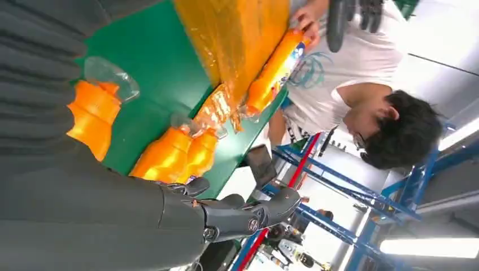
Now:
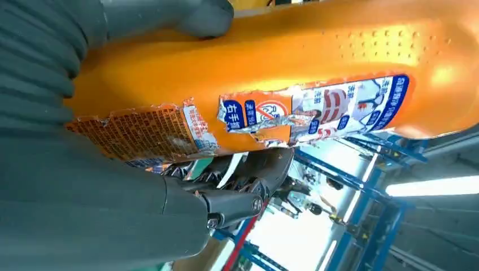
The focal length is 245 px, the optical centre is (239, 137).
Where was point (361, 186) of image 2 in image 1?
[354, 240]
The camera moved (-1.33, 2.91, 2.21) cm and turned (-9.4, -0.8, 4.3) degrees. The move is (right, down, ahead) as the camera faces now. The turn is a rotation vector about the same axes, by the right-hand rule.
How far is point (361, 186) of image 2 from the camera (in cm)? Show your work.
In image 1: (354, 240)
Lens distortion: small
With the camera's turn undone = (354, 240) rotated by (9.4, 0.8, -4.3) degrees = (358, 187)
Parallax in x = 358 - 361 = -3 px, too small to triangulate
Estimated depth ~ 229.0 cm
